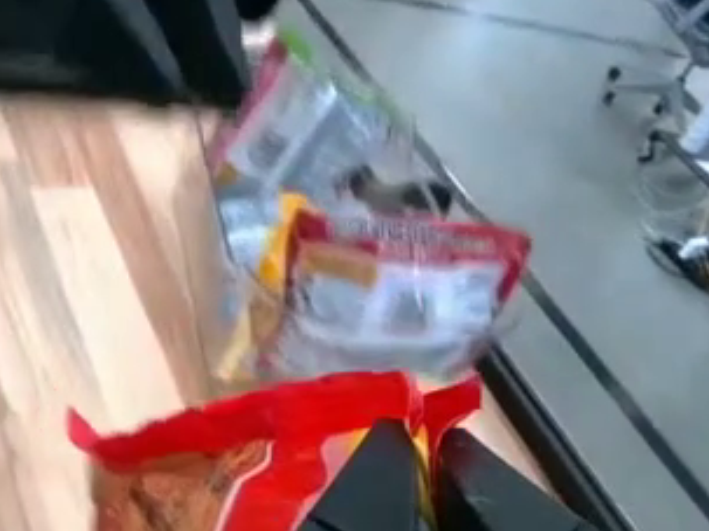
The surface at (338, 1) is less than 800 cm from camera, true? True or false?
true
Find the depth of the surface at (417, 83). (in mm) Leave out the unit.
3353
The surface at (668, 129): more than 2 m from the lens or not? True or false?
true
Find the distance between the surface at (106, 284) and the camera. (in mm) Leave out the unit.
482
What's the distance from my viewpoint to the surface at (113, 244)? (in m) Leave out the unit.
0.512
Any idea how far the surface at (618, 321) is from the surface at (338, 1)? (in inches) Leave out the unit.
82.3
